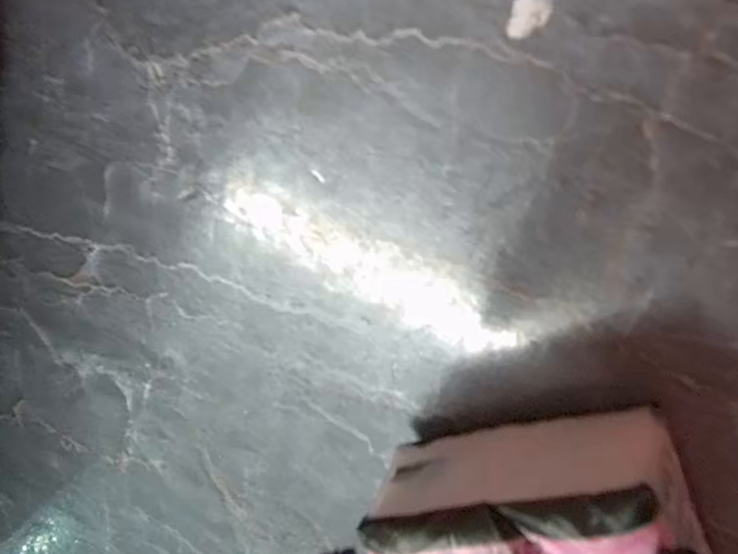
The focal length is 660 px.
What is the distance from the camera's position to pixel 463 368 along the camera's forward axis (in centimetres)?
12.5

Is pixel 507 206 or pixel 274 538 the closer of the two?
pixel 507 206

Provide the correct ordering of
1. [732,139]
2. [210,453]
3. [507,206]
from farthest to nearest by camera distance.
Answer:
[210,453] > [507,206] > [732,139]

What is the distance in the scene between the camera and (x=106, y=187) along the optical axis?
0.14 meters

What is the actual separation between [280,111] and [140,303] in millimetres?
58

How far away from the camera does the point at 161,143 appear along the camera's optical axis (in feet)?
0.43

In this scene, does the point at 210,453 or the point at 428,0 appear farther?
the point at 210,453

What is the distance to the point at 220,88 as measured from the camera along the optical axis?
0.12 meters

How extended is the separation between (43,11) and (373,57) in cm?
6.5

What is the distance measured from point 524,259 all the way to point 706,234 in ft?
0.10

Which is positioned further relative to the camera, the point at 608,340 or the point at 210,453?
the point at 210,453

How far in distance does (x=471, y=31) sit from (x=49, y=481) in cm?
16.4

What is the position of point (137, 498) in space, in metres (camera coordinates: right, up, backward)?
(-0.056, -0.051, -0.186)

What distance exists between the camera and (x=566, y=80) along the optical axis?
0.09 m

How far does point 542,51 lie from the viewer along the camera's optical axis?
0.09m

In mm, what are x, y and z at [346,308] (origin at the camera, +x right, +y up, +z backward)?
(-3, -5, -131)

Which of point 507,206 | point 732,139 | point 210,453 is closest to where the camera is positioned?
point 732,139

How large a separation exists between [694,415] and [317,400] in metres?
0.08

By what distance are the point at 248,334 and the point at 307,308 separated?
1.7cm

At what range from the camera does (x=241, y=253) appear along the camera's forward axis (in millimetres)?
136

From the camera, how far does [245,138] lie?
0.12 m

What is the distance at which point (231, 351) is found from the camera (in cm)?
14.9

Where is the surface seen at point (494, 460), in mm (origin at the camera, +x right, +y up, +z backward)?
(23, -30, -117)
